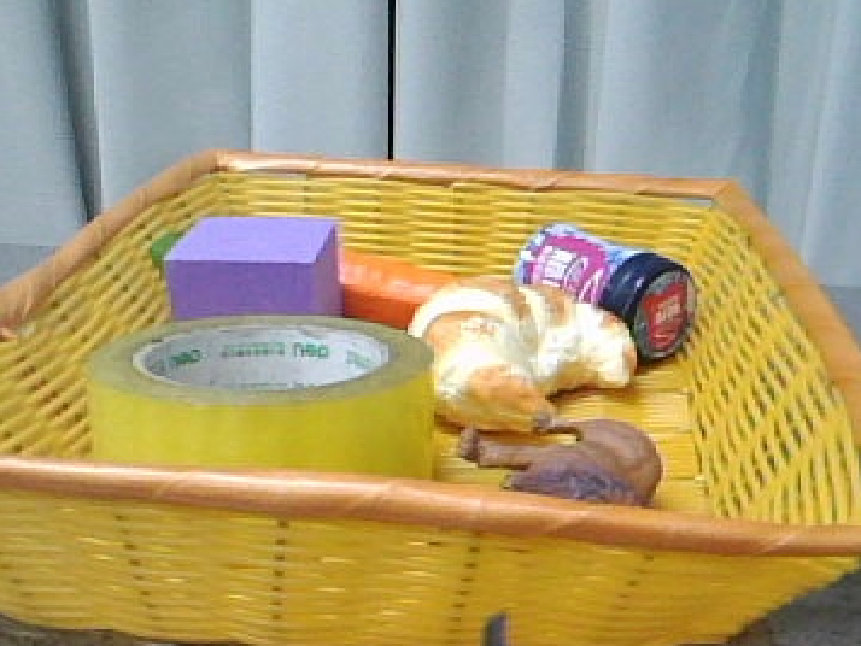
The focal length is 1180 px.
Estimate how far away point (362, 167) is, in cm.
61.4
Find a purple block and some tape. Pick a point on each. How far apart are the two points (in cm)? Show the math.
Purple block: at (249, 268), depth ≈ 46.6 cm
Tape: at (261, 391), depth ≈ 34.5 cm
Gap across the image ≈ 5.8 cm
Depth gap = 46.6 - 34.5 = 12.1 cm
Straight-line distance = √(gap across the image² + depth gap²) = √(5.8² + 12.1²) = 13.4 cm
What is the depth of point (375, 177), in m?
0.613
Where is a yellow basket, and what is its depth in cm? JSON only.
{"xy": [343, 562], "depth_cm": 28.5}
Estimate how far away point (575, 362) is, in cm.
49.2
